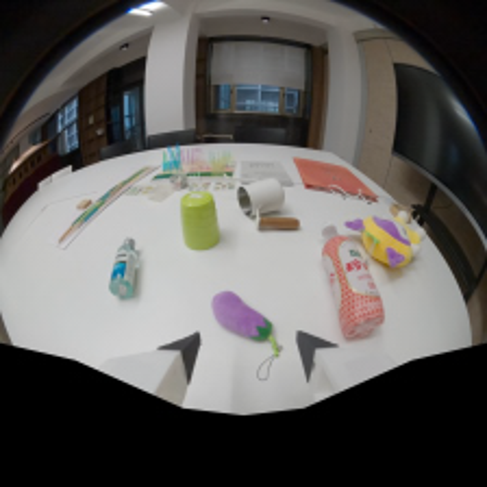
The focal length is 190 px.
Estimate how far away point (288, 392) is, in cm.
16.1
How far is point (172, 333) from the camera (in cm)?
21.7
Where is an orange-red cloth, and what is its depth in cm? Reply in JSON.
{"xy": [333, 177], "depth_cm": 66.9}
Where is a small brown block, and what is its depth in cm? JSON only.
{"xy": [279, 222], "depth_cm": 38.1}
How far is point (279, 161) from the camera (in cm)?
79.0
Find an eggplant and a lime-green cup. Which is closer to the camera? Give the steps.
Eggplant: pixel (242, 316), depth ~ 21.1 cm
Lime-green cup: pixel (198, 220), depth ~ 30.9 cm
Compare the depths: 21.1 < 30.9
Answer: eggplant
